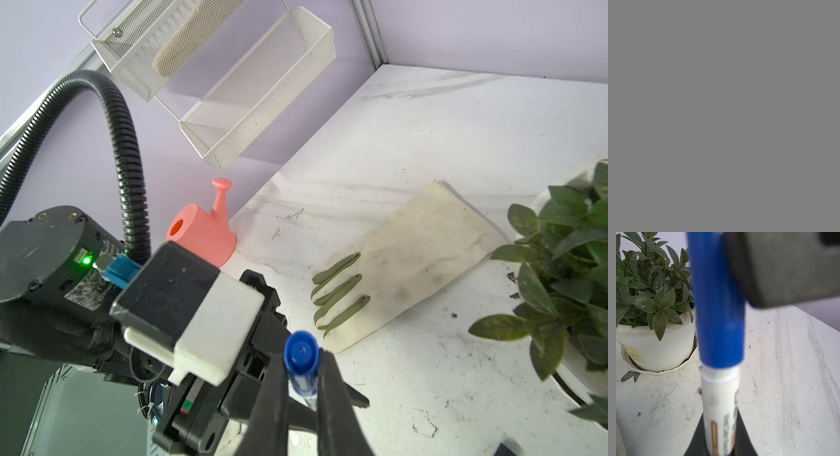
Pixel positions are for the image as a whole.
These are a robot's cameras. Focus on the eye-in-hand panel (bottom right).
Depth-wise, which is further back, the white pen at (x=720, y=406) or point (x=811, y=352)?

point (x=811, y=352)

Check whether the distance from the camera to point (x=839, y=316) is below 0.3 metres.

no

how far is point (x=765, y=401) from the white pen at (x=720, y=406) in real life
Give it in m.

0.257 metres

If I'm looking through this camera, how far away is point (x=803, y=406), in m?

0.287 metres

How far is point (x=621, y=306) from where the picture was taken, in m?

0.120 metres

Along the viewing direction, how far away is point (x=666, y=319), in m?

0.121 metres

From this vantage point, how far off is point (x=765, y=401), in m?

0.273 metres

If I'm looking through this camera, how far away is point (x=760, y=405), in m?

0.266 metres

